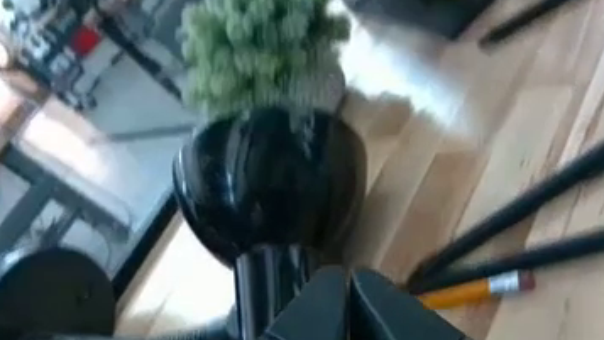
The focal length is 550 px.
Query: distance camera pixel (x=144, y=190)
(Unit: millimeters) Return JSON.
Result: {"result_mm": 3246}
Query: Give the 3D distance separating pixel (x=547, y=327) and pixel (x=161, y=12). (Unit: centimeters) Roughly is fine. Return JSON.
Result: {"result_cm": 370}
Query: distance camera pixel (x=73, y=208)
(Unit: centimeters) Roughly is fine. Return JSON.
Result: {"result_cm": 316}
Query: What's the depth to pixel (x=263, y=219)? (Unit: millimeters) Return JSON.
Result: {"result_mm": 299}
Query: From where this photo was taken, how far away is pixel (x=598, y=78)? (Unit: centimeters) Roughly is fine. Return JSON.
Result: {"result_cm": 32}
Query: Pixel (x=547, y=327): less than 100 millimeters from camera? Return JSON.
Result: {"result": false}
